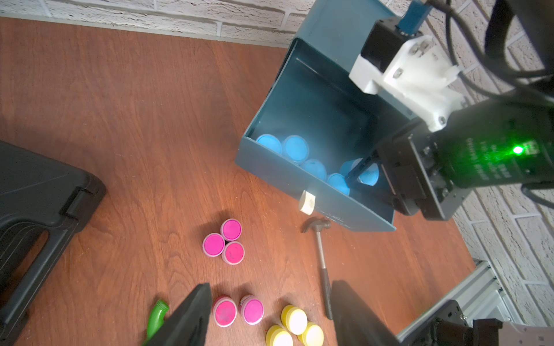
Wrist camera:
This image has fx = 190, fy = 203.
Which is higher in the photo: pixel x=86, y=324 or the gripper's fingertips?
The gripper's fingertips.
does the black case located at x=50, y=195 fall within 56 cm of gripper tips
Yes.
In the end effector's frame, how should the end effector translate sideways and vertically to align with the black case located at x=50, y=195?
26.0 cm left / 3.1 cm down.
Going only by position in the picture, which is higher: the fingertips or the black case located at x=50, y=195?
The black case located at x=50, y=195.
